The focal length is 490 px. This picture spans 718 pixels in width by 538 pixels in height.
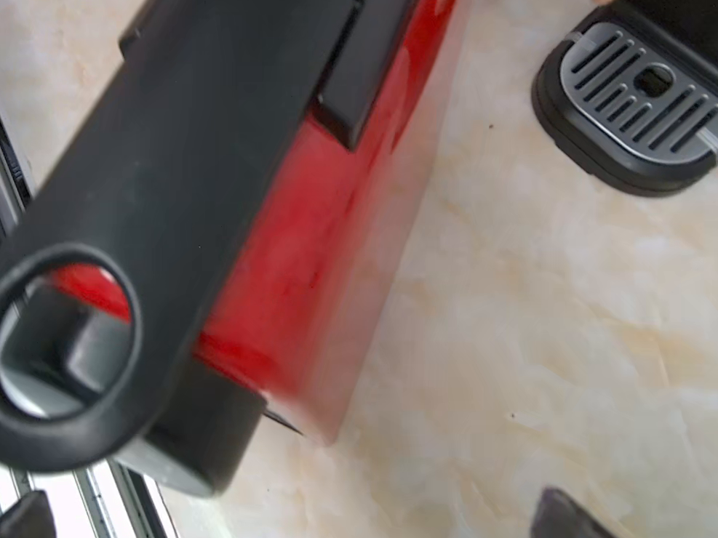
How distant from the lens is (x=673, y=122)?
327mm

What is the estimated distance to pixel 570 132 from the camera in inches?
12.95

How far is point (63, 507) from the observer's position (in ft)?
0.809

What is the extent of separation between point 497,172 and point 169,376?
290 millimetres

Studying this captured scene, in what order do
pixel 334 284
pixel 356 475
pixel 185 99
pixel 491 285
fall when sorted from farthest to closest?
1. pixel 491 285
2. pixel 356 475
3. pixel 334 284
4. pixel 185 99

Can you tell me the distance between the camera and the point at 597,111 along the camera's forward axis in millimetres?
326

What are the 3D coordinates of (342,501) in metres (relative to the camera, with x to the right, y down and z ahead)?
(-0.010, 0.113, 0.261)

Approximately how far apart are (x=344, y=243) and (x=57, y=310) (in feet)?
0.213

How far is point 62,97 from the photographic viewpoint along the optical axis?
327 millimetres

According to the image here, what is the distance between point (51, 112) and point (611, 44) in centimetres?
39.0

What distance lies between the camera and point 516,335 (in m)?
0.298

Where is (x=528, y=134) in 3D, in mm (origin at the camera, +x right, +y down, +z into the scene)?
(111, -86, 345)

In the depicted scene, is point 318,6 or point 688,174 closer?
point 318,6

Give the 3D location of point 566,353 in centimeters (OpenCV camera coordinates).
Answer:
(11.4, 4.4, 29.8)

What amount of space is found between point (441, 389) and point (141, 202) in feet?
0.751

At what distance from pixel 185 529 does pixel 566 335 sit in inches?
9.15

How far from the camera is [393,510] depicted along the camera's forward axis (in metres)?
0.262

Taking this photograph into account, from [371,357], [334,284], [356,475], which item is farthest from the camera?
[371,357]

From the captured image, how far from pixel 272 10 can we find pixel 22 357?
0.268ft

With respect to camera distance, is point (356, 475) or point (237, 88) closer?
point (237, 88)

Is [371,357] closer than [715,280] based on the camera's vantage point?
Yes

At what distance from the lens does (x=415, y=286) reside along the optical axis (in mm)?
303

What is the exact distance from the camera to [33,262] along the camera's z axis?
0.265 ft
